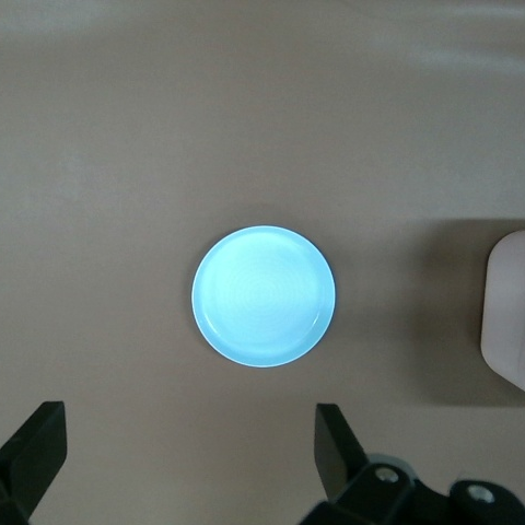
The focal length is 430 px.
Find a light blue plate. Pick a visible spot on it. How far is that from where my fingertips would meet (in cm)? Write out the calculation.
Where the fingertips would meet: at (190, 427), depth ≈ 16.4 cm
Light blue plate: at (263, 292), depth ≈ 56.6 cm
Forward = object depth - fingertip depth = 56.6 - 16.4 = 40.2 cm
Right of the fingertips ≈ 7.2 cm
Down from the fingertips ≈ -2.8 cm
Total distance = √(forward² + right² + down²) = √(40.2² + 7.2² + (-2.8)²) = 40.9 cm
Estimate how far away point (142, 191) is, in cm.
55.8
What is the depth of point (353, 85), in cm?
54.2
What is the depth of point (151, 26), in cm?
53.6
